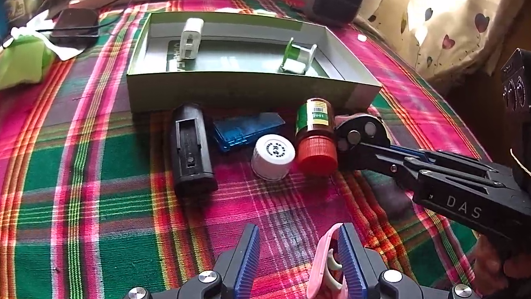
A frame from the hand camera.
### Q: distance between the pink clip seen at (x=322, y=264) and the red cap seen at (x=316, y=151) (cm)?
7.4 cm.

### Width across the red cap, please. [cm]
2.7 cm.

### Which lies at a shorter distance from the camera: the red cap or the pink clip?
The pink clip.

